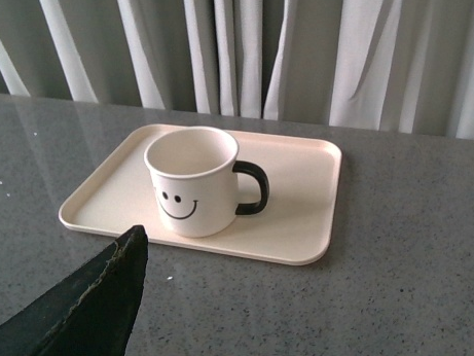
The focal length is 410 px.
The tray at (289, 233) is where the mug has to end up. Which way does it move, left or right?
right
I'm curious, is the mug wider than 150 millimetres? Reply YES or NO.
NO
